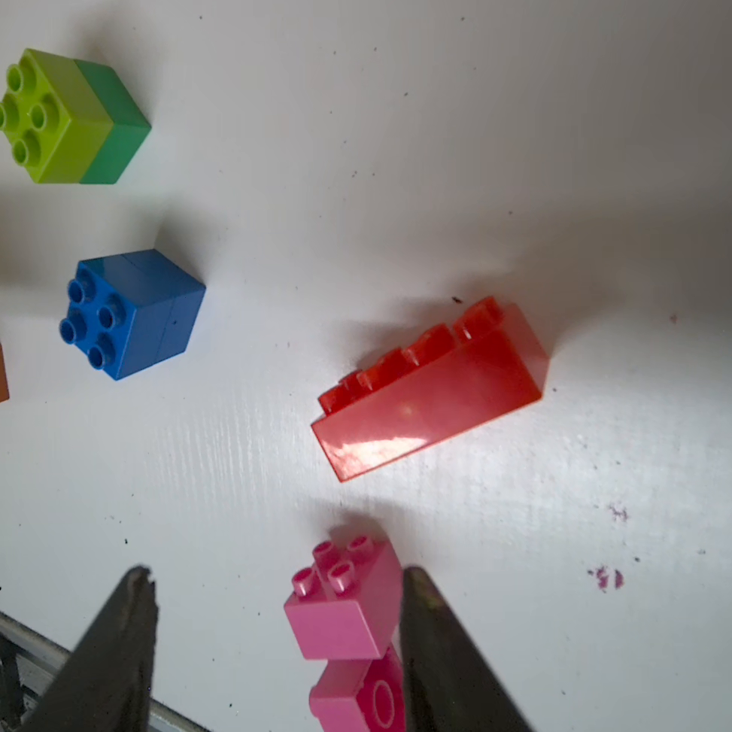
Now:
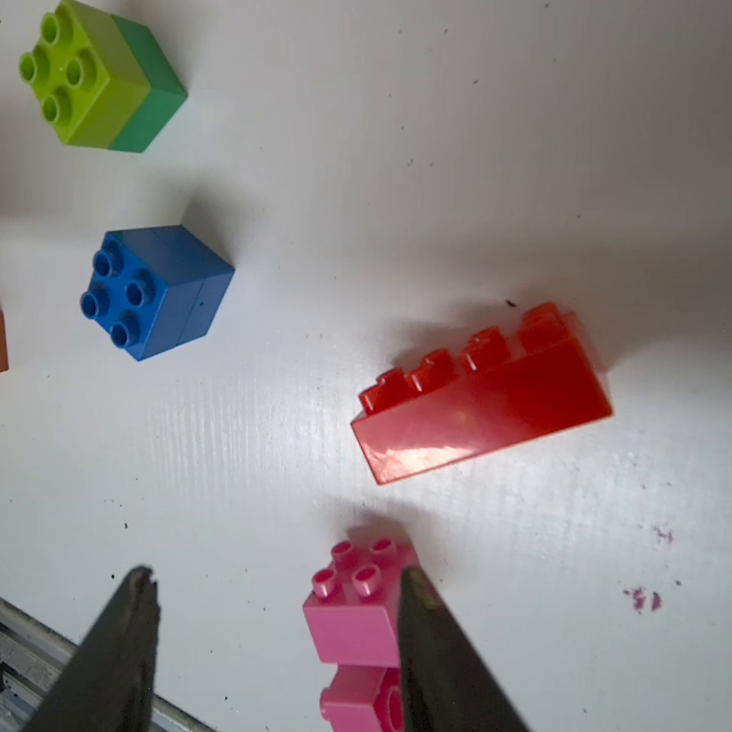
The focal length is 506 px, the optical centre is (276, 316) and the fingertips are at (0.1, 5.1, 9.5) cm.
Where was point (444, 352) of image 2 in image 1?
[398, 350]
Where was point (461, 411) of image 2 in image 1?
[407, 404]
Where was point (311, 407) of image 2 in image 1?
[286, 413]
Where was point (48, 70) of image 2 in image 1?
[17, 116]
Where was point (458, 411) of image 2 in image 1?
[404, 404]
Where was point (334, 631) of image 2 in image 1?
[315, 628]
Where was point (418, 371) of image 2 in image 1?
[370, 369]
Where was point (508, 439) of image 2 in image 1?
[453, 428]
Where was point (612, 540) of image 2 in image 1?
[571, 522]
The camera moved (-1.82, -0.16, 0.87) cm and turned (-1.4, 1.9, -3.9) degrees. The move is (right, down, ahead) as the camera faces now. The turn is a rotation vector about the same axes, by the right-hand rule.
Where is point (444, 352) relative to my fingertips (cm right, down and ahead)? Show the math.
Same point in image 1: (398, 350)
Lens distortion: small
Without the rotation = (398, 350) rotated by (1.4, -1.9, 3.9) degrees = (378, 345)
Shift in x = 378 − 444 = -66 px
Pixels from centre = 378 − 276 = 102 px
Depth = (focal length × move right − pixels from centre × move ahead) / shift = (506 × (-1.82) − 102 × 0.87) / (-66) = (-920.92 − 88.74) / (-66) = -1009.66 / (-66) = 15.3 cm
Right of the camera = (x − centre x) × depth / focal length = (444 − 276) × 15.3 / 506 = 5.1 cm
Down from the camera = (y − centre y) × depth / focal length = (352 − 316) × 15.3 / 506 = 1.1 cm
From the fingertips = (right, down, depth) − fingertips = (5.1, 1.1, 15.3) − (0.1, 5.1, 9.5) = (5.0, -4.0, 5.8) cm
Between the fingers? no
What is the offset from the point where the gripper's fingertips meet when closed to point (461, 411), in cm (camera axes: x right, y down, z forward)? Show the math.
Same point in image 1: (407, 404)
Lens distortion: small
Without the rotation = (407, 404) rotated by (1.4, -1.9, 3.9) degrees = (383, 399)
Shift in x = 383 − 461 = -78 px
Pixels from centre = 383 − 276 = 107 px
Depth = (focal length × move right − pixels from centre × move ahead) / shift = (506 × (-1.82) − 107 × 0.87) / (-78) = (-920.92 − 93.09) / (-78) = -1014.01 / (-78) = 13.0 cm
Right of the camera = (x − centre x) × depth / focal length = (461 − 276) × 13.0 / 506 = 4.8 cm
Down from the camera = (y − centre y) × depth / focal length = (411 − 316) × 13.0 / 506 = 2.4 cm
From the fingertips = (right, down, depth) − fingertips = (4.8, 2.4, 13.0) − (0.1, 5.1, 9.5) = (4.7, -2.7, 3.5) cm
Between the fingers? no
